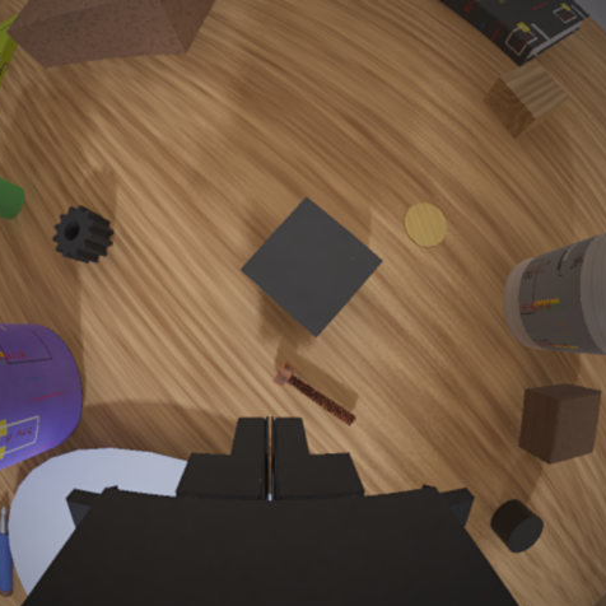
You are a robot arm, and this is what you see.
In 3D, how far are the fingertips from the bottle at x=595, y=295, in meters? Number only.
0.129
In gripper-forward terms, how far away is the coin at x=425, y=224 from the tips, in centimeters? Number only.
3.9
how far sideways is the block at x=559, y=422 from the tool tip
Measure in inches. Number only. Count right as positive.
5.1
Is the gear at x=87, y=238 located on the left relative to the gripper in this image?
Yes.
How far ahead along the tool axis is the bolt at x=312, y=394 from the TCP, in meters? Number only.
0.027
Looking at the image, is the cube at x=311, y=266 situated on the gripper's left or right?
right
